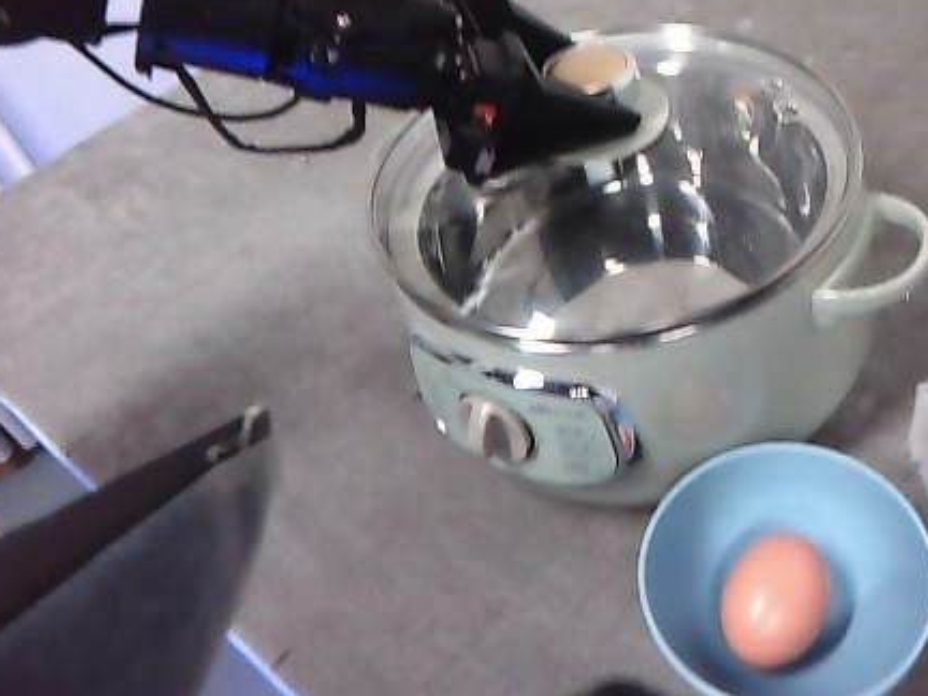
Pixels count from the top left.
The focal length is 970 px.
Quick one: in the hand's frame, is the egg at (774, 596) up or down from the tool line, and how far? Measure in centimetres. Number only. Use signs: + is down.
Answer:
20.9
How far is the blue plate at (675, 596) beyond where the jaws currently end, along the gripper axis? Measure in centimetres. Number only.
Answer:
22.0
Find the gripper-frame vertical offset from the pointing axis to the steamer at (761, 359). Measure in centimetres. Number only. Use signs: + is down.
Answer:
12.4
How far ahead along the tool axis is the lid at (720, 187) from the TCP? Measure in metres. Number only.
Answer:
0.420
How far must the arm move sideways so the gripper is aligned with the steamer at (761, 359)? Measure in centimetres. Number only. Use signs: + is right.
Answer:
6.8
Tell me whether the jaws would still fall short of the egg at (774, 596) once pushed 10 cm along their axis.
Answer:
yes
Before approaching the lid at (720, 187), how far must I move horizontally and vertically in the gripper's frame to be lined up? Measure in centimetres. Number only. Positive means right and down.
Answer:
6.8, 9.8
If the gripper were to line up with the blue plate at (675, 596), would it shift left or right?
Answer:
right
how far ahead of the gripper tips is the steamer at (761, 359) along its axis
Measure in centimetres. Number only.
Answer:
25.7
